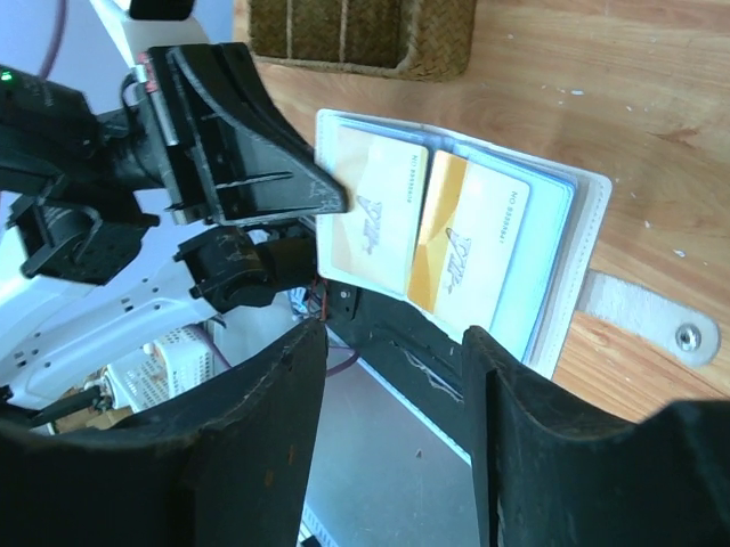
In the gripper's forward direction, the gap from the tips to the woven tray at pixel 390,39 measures 34 centimeters.
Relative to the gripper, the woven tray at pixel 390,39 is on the left.
